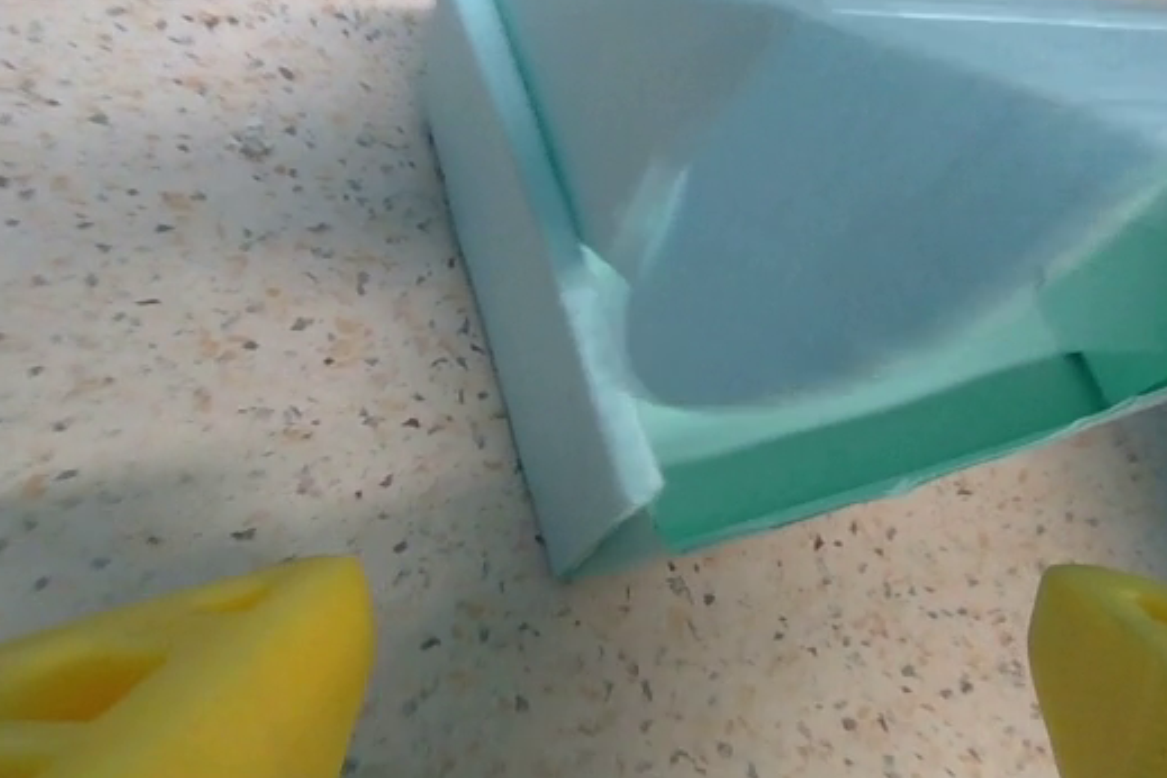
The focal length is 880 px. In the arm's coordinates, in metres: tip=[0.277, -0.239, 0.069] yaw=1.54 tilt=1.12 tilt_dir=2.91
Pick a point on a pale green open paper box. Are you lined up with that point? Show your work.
Pale green open paper box: at (869, 288)
Going straight down, the gripper lands at: (558, 698)
Offset right in the picture ≈ 0.001 m
Offset up in the picture ≈ 0.019 m
Picture right, in the arm's axes = (cos(yaw), sin(yaw)) = (cos(1.54), sin(1.54)) = (0.031, 1.000)
Picture up, in the arm's axes = (-sin(yaw), cos(yaw)) = (-1.000, 0.031)
Move = offset right * picture right + offset up * picture up = 0.001 * (0.031, 1.000) + 0.019 * (-1.000, 0.031) = (-0.019, 0.002) m
Target = tip + move = (0.277, -0.239) + (-0.019, 0.002) = (0.258, -0.237) m
Length of the move = sqrt((-0.019)^2 + 0.002^2) = 0.019 m
Lined up (within 0.02 m)? 0.019 < 0.02, so yes
